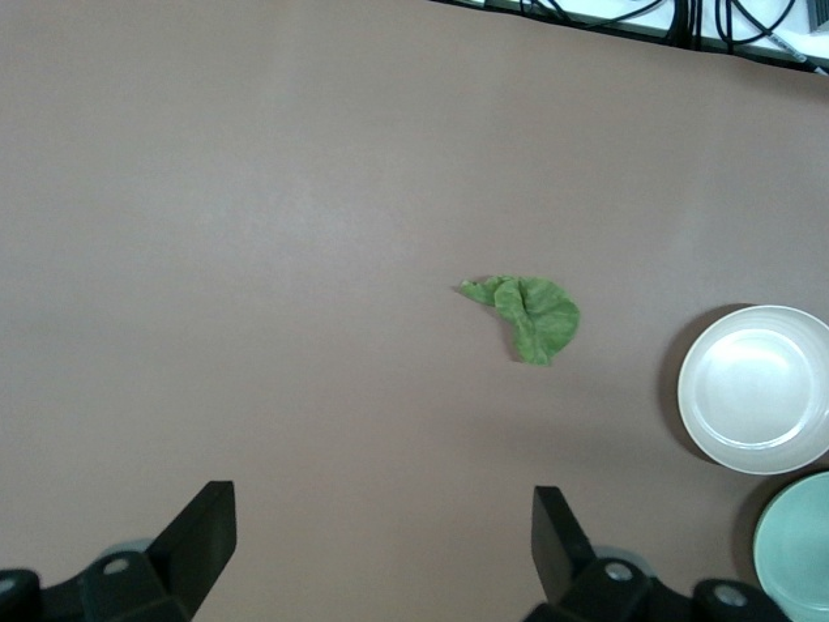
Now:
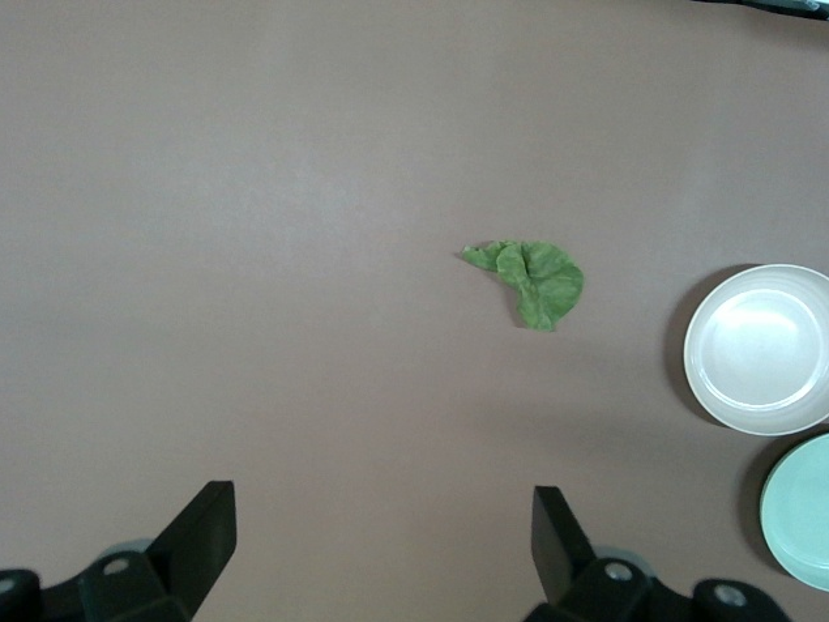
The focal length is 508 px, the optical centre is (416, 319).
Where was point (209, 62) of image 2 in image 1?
[214, 93]
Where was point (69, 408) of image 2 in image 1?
[60, 433]
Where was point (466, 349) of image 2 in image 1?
[462, 382]
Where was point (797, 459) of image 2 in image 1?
[789, 499]
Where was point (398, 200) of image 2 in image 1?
[398, 233]
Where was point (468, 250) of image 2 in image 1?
[466, 284]
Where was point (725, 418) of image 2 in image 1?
[717, 456]
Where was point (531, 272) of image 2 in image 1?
[528, 307]
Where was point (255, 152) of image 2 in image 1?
[257, 182]
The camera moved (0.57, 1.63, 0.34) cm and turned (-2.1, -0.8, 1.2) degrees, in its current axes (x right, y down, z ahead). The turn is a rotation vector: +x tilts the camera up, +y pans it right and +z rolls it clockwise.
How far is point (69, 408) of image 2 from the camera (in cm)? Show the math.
In image 1: (60, 433)
Lens distortion: small
Without the rotation = (60, 433) rotated by (2.1, 0.8, -1.2) degrees = (75, 420)
Shift in y = 420 - 408 = 12 px
Pixels from centre = 420 - 319 = 101 px
Depth = (focal length · move down - pixels from centre · move ahead) / shift = (508 · 1.63 - 101 · 0.34) / 12 = (828.04 - 34.34) / 12 = 793.7 / 12 = 66.1 cm
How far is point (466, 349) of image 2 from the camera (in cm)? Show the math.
In image 1: (462, 382)
Lens distortion: small
Without the rotation = (462, 382) rotated by (2.1, 0.8, -1.2) degrees = (470, 362)
Shift in y = 362 - 349 = 13 px
Pixels from centre = 362 - 319 = 43 px
Depth = (focal length · move down - pixels from centre · move ahead) / shift = (508 · 1.63 - 43 · 0.34) / 13 = (828.04 - 14.62) / 13 = 813.42 / 13 = 62.6 cm
